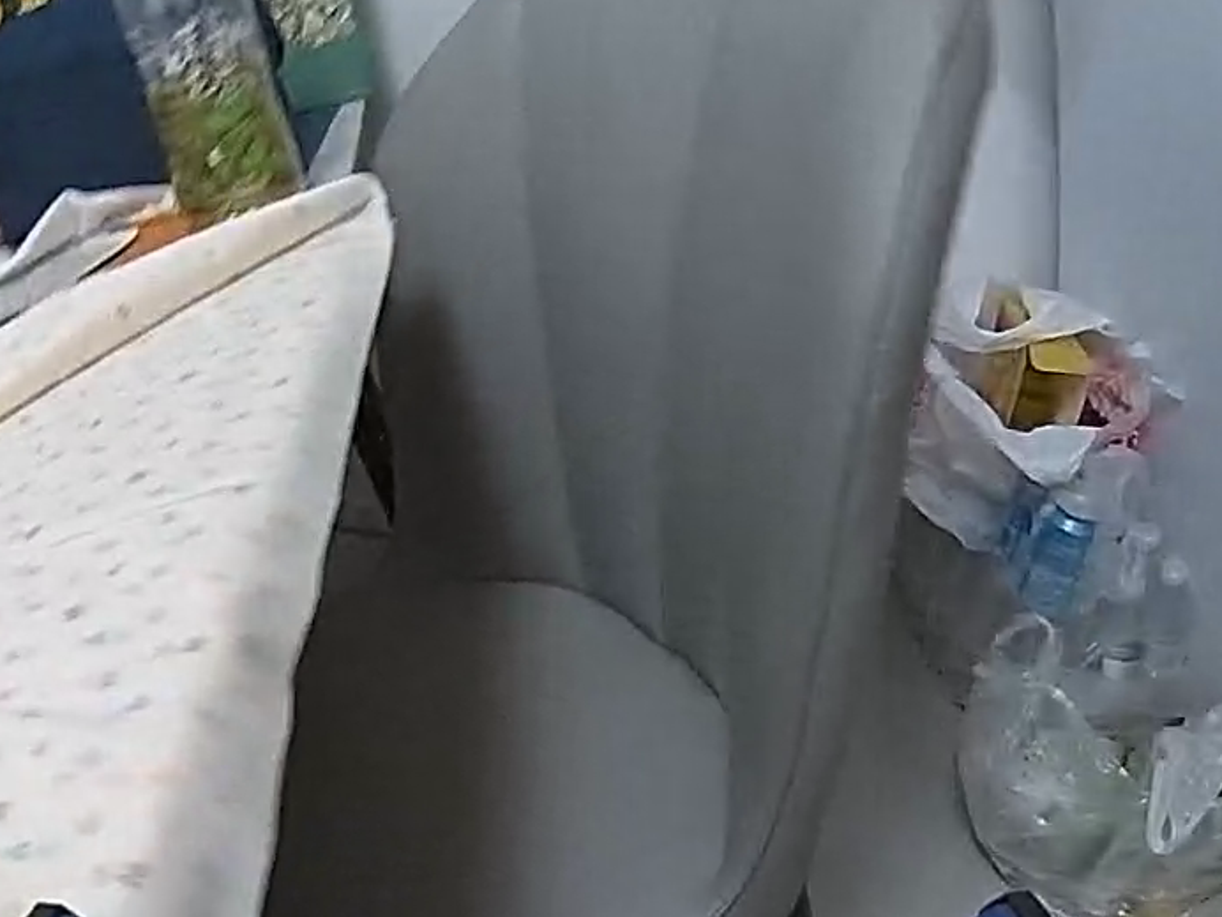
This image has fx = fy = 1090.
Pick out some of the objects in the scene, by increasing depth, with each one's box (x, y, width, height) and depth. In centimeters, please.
- clear plastic bottle: [1019, 484, 79, 138], 91.3 cm
- clear plastic bottle: [1070, 519, 92, 158], 96.4 cm
- clear plastic bottle: [1141, 555, 56, 120], 97.1 cm
- small cardboard box: [969, 284, 126, 147], 104.9 cm

